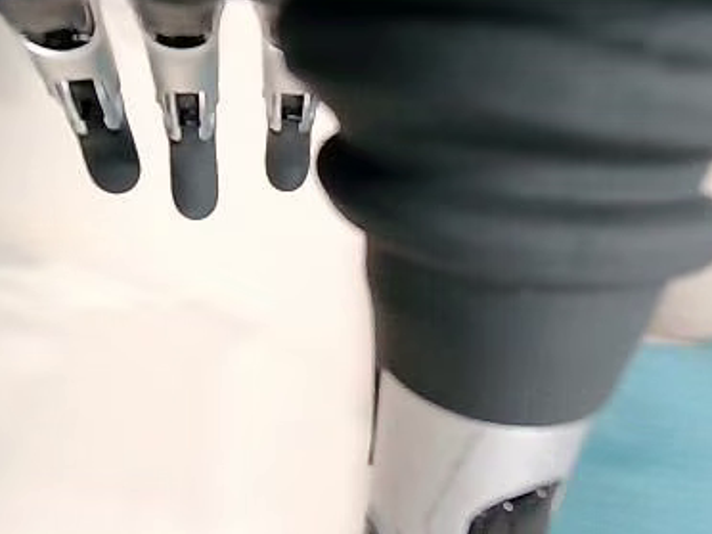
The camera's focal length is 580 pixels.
The camera sees point 326,87 at a depth of 61 millimetres.
Going straight from point 194,39 to point 546,445 covers 106 millimetres.
In camera coordinates, point 483,510 has a depth of 75 millimetres.
Seen from the camera, of point 194,39 and point 546,445 the further one is point 194,39.
Going straight from point 483,510 to point 326,87 covers 56 millimetres.
Along the camera's viewing axis, point 376,441 is 83 millimetres out.
The distance between the camera and point 588,391 comes out to 68 millimetres.
The straight-line distance between point 588,391 and point 416,395 is 19 millimetres.
